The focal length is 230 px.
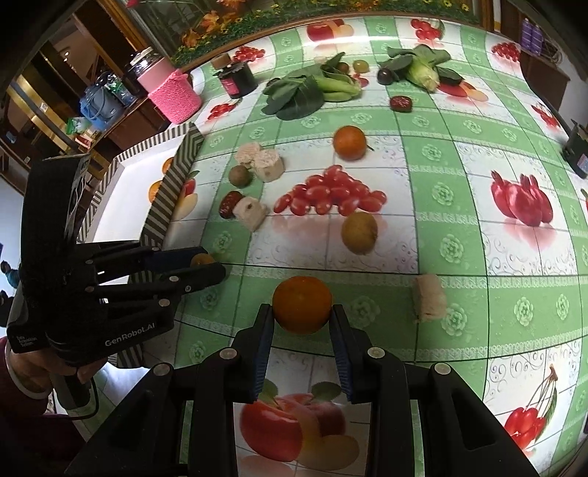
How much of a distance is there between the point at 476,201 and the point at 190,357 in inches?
11.02

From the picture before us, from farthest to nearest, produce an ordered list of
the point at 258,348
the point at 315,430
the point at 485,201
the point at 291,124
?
the point at 291,124
the point at 485,201
the point at 315,430
the point at 258,348

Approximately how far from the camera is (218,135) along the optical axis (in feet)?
0.91

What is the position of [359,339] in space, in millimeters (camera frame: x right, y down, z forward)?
(24, 36, 86)

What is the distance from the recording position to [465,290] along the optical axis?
0.13m

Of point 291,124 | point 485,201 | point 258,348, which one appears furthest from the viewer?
point 291,124

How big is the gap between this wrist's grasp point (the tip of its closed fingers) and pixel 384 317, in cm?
5.6

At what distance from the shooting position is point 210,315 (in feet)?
0.58

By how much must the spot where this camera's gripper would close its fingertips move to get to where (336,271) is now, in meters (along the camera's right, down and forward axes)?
(0.025, -0.023, 0.032)

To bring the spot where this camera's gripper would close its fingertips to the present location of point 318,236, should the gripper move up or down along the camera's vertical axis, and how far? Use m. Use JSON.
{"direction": "up", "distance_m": 0.049}

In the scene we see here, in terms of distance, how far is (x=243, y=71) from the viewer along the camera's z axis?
27.7cm

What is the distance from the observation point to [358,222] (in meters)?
0.14

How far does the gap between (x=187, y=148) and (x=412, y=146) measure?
0.27 metres

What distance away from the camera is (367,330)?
0.14 m

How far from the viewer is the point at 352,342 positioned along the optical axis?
0.08m

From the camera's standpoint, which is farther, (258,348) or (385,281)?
(385,281)

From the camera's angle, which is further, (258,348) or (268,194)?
(268,194)

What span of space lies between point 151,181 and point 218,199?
0.16 meters

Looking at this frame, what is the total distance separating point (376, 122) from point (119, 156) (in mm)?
445

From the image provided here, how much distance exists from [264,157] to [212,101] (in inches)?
11.69

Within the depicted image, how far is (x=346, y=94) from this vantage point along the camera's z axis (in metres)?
0.22

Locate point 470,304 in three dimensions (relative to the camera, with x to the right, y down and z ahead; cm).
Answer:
(11.9, 3.6, 12.2)

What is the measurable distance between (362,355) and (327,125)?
9.07 inches

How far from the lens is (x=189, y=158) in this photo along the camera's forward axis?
0.859ft

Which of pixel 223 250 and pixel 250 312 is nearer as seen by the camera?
pixel 250 312

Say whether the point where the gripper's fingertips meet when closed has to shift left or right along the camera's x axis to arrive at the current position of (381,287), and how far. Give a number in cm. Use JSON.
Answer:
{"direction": "right", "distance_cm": 5.4}

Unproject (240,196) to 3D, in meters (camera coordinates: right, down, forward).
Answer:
(-0.056, -0.052, 0.203)
